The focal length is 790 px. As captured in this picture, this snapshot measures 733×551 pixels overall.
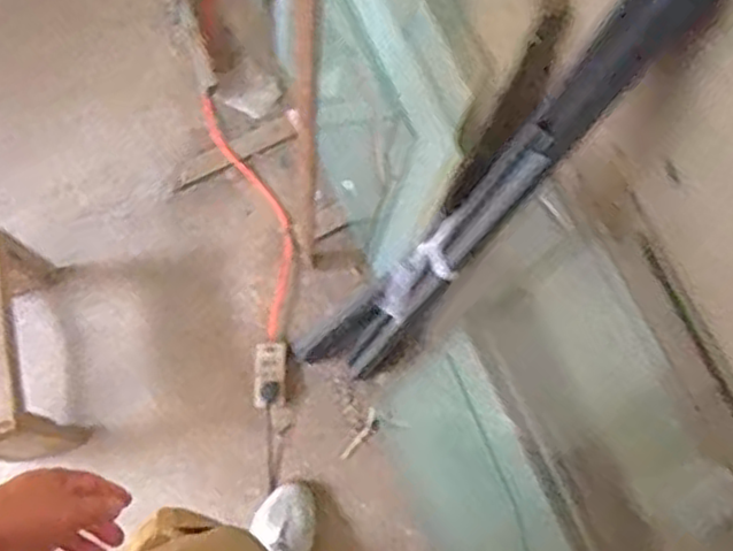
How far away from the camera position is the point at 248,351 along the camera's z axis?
152.3 centimetres

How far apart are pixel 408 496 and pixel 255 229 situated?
1.957 ft

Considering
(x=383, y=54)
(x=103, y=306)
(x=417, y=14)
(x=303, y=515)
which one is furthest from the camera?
(x=103, y=306)

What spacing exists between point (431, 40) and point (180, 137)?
2.575ft

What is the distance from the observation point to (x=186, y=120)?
165.8cm

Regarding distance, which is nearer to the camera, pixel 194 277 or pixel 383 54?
pixel 383 54

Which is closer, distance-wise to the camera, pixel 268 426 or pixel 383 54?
pixel 383 54

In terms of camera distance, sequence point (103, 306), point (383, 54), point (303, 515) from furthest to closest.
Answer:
1. point (103, 306)
2. point (303, 515)
3. point (383, 54)

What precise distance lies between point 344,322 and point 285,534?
38.7 cm

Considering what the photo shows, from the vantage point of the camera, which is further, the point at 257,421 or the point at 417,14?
the point at 257,421

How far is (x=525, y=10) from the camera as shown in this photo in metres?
0.86

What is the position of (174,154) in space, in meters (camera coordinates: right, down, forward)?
(-0.401, -0.251, 1.644)

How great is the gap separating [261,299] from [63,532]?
98.1cm

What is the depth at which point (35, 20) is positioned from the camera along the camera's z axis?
1.86m

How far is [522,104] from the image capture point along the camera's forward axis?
2.982 feet

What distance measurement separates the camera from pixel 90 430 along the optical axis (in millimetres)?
1473

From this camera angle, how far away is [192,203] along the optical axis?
160.9 cm

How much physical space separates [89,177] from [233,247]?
35.7 cm

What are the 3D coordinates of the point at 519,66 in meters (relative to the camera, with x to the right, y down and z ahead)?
(0.173, -0.236, 0.891)

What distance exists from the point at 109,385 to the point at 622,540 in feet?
3.17

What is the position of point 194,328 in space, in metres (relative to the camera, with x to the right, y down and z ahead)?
(-0.337, 0.104, 1.548)

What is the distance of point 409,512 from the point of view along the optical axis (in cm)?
140.8

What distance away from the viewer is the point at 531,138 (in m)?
0.78
